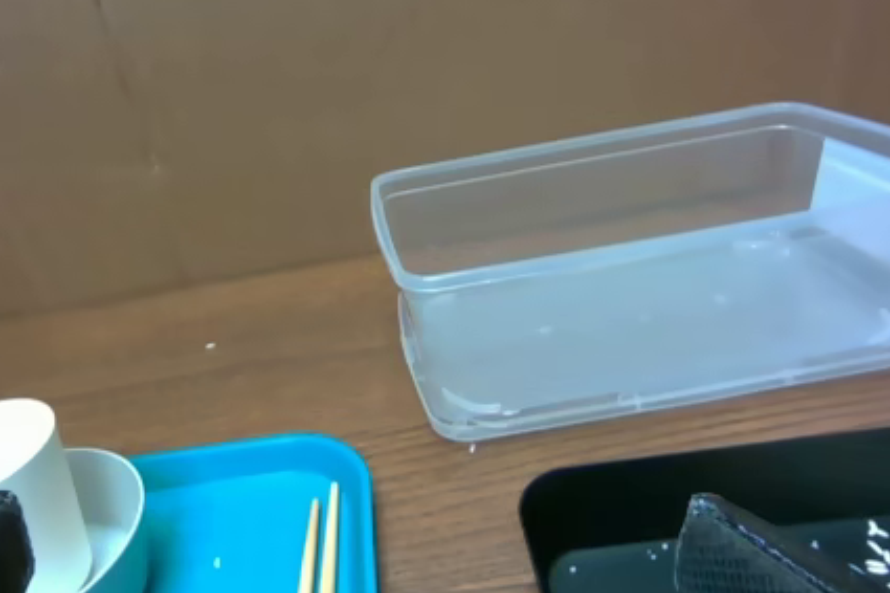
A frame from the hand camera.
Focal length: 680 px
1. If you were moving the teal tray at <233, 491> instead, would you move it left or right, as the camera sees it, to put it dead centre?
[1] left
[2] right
[2] right
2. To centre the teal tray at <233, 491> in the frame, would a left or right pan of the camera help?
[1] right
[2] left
[2] left
